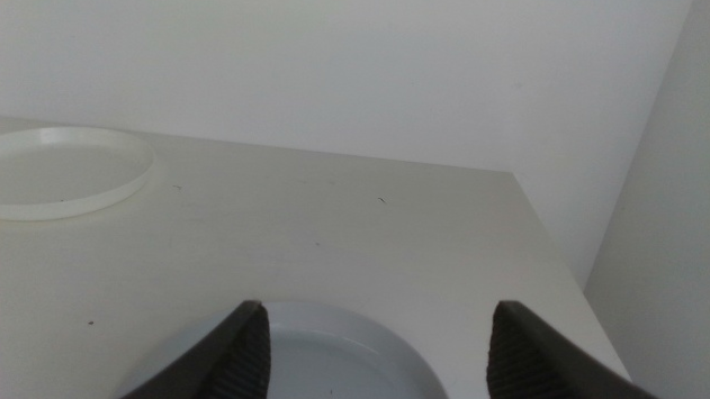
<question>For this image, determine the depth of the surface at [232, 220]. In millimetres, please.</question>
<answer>Around 481 millimetres.</answer>
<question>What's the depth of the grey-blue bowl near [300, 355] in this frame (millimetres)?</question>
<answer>The camera is 329 millimetres from the grey-blue bowl near [300, 355].</answer>
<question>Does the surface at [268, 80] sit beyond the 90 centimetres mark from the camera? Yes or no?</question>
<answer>no</answer>
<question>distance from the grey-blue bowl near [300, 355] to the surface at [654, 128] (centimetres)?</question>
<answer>About 52.3 centimetres.</answer>
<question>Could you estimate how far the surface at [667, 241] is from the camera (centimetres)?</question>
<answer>Around 57.2 centimetres.</answer>
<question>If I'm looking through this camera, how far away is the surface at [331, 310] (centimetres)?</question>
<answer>35.0 centimetres from the camera.</answer>
